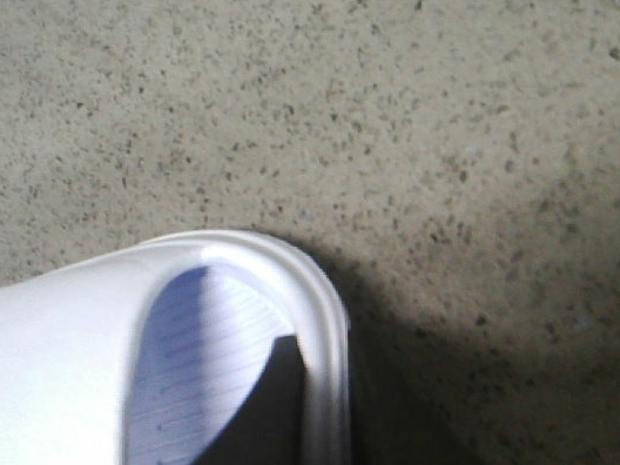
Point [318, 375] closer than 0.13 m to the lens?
yes
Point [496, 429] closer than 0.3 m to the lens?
yes
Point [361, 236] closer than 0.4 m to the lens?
yes
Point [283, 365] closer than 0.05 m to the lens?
no
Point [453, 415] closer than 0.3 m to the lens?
yes
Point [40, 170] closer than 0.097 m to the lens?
no
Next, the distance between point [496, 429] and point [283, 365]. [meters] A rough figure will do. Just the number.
0.05
